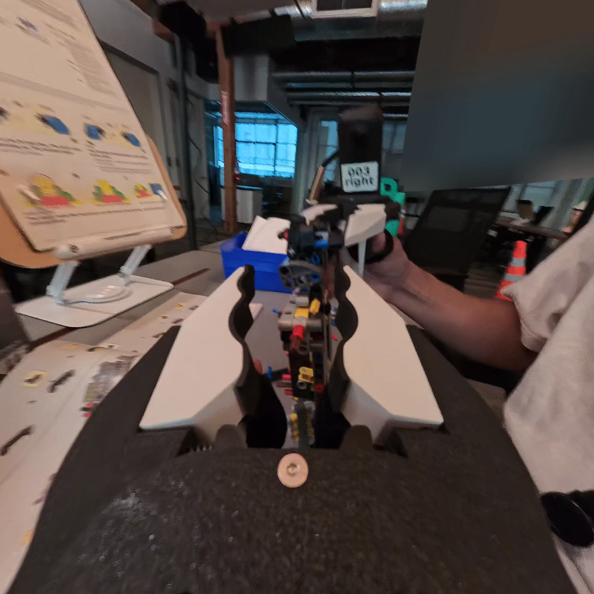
lens-to-instruction board at column 80, row 144 distance: 16.2 inches.
closest between the surface at column 415, row 281 and the surface at column 258, row 261: The surface at column 415, row 281.
estimated 3D distance, the instruction board at column 80, row 144 to the surface at column 12, row 153: 3.9 inches.
the surface at column 119, row 345 distance from lens: 15.0 inches.
distance camera to the surface at column 431, row 334: 17.7 inches.
the surface at column 68, row 426 vs the surface at column 12, row 153 nearer: The surface at column 68, row 426.
distance from camera to the surface at column 18, row 258: 12.7 inches.
